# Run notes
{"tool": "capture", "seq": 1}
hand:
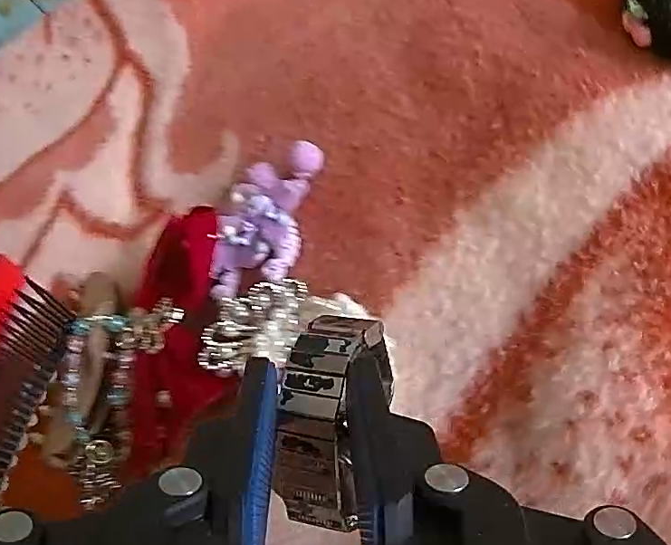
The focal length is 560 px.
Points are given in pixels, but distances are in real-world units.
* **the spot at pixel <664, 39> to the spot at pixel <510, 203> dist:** 104 mm
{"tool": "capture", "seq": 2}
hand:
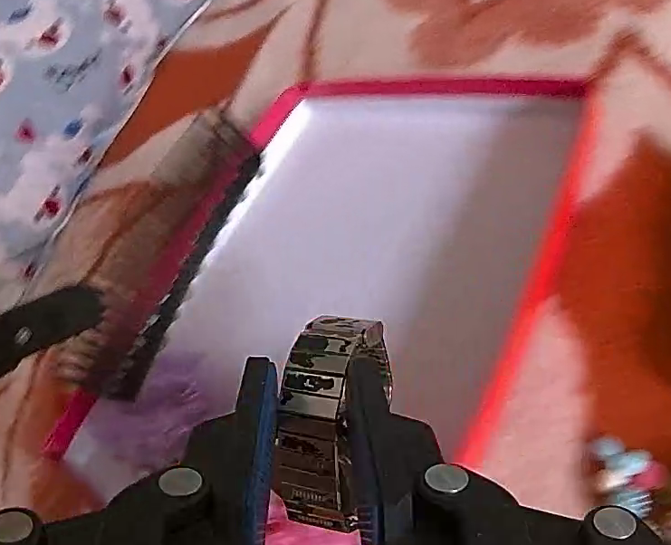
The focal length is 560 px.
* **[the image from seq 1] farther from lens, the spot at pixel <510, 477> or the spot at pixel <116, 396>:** the spot at pixel <116, 396>
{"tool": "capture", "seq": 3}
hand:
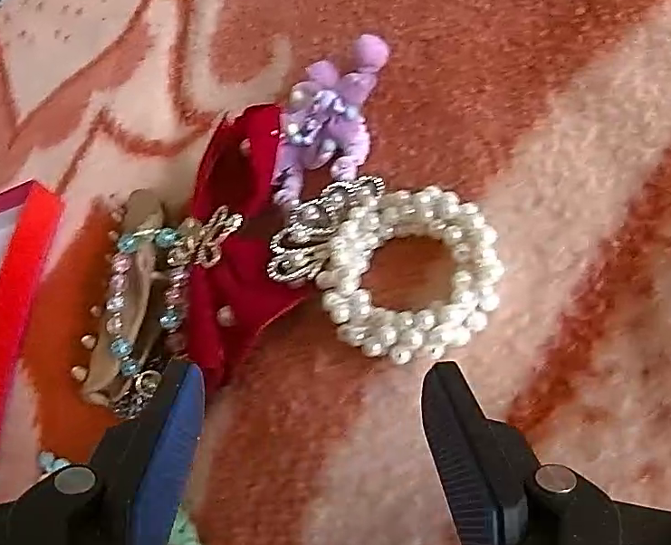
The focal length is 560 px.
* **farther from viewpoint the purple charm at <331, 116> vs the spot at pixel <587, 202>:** the purple charm at <331, 116>
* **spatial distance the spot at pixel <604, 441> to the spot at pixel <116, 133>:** 334 mm
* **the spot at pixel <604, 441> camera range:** 122 mm
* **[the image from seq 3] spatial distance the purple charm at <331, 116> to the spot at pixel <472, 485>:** 169 mm
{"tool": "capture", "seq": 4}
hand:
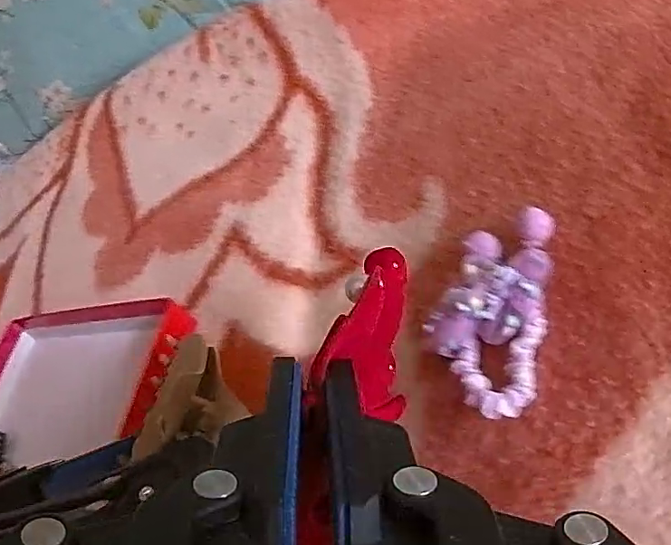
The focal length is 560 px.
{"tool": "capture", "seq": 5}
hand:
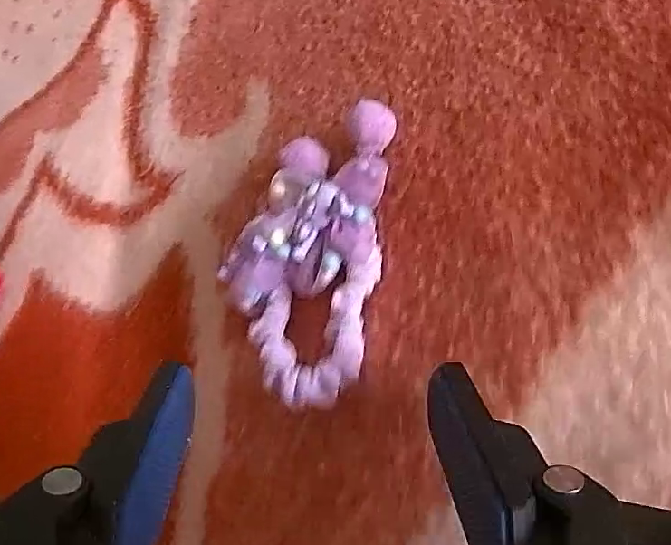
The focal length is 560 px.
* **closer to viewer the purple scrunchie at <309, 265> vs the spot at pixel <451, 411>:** the spot at pixel <451, 411>
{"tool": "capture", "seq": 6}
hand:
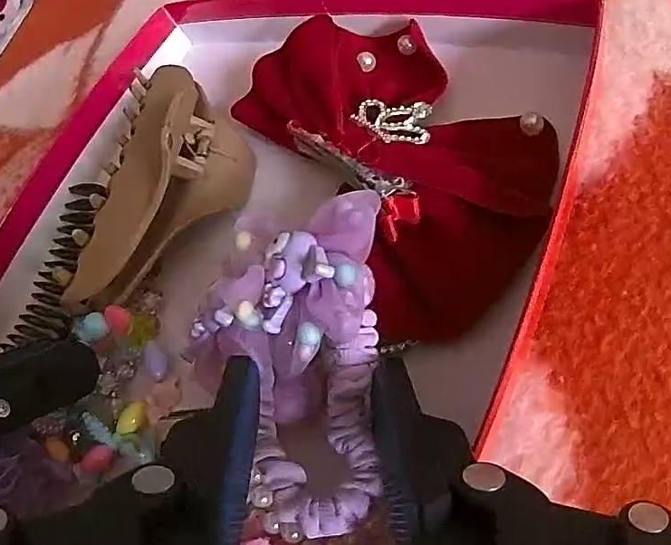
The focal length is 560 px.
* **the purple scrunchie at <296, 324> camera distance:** 123 mm
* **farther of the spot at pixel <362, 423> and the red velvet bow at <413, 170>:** the red velvet bow at <413, 170>
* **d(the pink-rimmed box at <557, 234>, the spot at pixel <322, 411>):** 70 mm
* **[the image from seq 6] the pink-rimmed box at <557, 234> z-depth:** 126 mm
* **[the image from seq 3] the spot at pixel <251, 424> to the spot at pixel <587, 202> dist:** 132 mm
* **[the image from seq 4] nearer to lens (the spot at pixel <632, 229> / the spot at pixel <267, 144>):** the spot at pixel <632, 229>
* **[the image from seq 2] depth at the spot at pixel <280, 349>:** 279 mm
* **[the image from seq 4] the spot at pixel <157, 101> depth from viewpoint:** 487 mm
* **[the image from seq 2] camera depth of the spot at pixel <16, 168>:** 423 mm
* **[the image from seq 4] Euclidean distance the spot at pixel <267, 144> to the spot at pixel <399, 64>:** 118 mm
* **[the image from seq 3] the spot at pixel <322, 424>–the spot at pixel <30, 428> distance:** 176 mm
